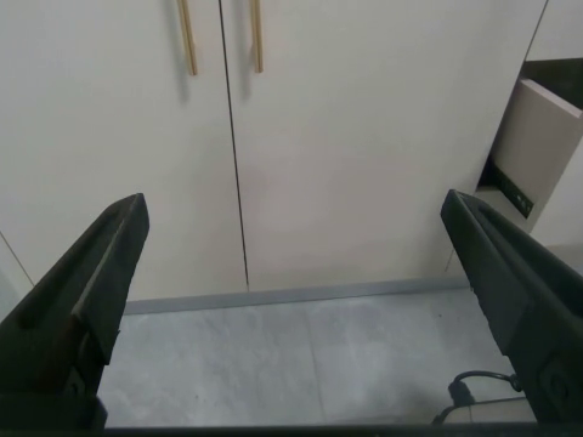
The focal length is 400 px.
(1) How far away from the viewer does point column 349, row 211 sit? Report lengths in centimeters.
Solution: Approximately 69.1 cm
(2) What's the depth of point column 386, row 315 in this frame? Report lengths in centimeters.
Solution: Approximately 89.2 cm
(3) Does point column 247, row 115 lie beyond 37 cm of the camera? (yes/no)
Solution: Yes
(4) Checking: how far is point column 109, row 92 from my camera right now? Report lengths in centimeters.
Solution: Approximately 50.5 cm
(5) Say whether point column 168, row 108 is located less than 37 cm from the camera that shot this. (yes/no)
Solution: No
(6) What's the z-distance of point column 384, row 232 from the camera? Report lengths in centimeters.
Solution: Approximately 73.5 cm
